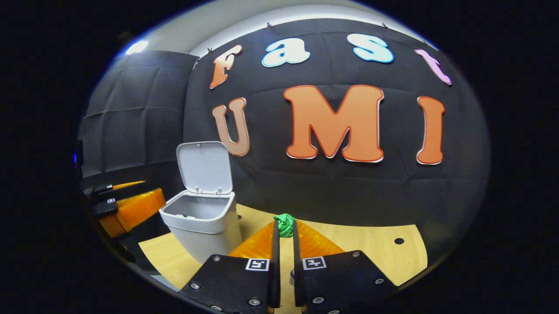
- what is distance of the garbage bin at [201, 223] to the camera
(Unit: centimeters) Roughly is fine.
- 25 centimeters
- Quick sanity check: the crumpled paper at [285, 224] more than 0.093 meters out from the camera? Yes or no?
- yes
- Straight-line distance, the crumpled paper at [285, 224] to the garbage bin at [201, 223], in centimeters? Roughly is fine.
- 23 centimeters
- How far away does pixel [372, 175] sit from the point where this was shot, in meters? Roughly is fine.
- 0.42 meters
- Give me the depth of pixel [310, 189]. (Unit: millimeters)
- 552 millimeters
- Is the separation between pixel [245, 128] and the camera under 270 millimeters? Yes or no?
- no
